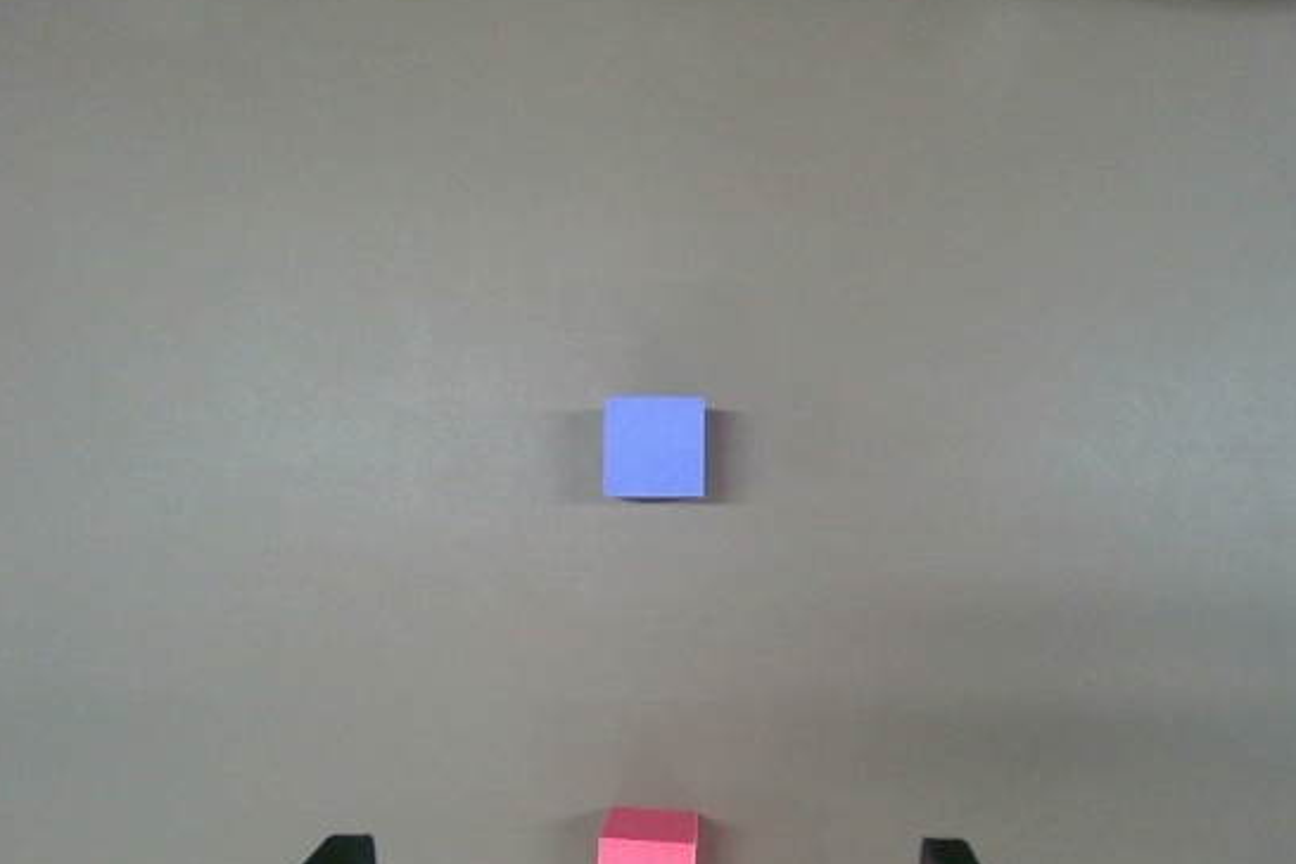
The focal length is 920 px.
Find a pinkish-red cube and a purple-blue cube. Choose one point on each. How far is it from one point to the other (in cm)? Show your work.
Pinkish-red cube: at (646, 848), depth ≈ 56.9 cm
Purple-blue cube: at (653, 433), depth ≈ 55.6 cm
Offset across the image ≈ 25.6 cm
Depth offset = 56.9 - 55.6 = 1.3 cm
Total distance = sqrt(offset across the image^2 + depth offset^2) = sqrt(25.6^2 + 1.3^2) = 25.6 cm
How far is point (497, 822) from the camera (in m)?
0.626
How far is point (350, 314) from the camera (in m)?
0.614
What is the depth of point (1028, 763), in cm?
62.0
